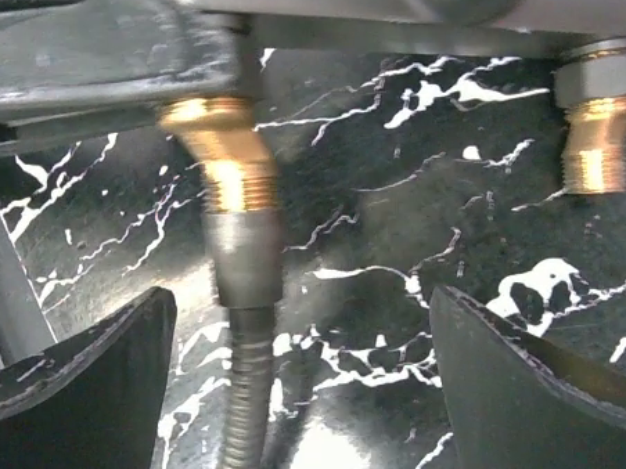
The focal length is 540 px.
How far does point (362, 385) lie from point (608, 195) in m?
0.119

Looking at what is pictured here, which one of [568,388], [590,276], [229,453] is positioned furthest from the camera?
[590,276]

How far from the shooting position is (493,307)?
20.8 centimetres

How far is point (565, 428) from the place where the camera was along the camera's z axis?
0.071 meters

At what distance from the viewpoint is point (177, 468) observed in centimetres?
22.3

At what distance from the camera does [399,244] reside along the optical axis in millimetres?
218

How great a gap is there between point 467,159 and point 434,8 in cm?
9.0

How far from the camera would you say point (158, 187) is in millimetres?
242

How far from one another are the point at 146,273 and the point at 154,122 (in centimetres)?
9.9

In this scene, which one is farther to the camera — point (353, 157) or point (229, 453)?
point (353, 157)

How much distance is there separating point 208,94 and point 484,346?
8.0 cm

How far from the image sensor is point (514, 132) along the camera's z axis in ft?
0.708

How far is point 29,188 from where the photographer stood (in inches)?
10.02

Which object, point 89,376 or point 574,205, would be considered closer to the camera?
point 89,376

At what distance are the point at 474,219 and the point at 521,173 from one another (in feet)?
0.084

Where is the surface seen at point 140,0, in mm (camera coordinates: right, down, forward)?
(-38, -51, 117)

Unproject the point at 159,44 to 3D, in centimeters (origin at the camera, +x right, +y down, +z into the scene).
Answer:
(-3.4, -4.2, 11.8)

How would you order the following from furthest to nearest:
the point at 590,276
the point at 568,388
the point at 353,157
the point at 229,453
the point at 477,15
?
the point at 353,157
the point at 590,276
the point at 229,453
the point at 477,15
the point at 568,388

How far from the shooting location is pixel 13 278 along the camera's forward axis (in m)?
0.251

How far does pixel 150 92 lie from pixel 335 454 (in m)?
0.157

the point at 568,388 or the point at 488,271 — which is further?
the point at 488,271

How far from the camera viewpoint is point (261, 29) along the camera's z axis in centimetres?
13.5

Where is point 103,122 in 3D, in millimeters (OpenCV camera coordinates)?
(-59, -32, 152)
